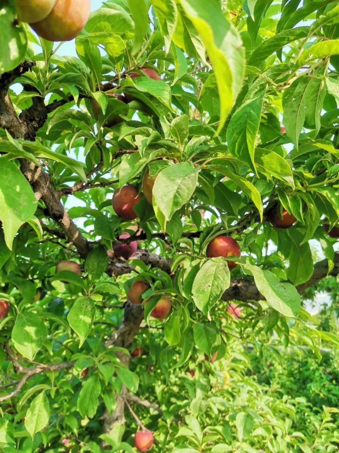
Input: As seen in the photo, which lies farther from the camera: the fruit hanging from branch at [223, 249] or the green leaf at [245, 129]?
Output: the fruit hanging from branch
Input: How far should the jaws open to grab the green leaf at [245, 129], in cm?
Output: 3.2 centimetres
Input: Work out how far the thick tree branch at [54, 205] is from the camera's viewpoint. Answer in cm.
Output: 79.5 centimetres
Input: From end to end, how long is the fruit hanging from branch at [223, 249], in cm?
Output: 4.9 centimetres
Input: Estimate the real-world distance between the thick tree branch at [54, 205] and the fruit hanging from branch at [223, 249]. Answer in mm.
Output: 258 millimetres
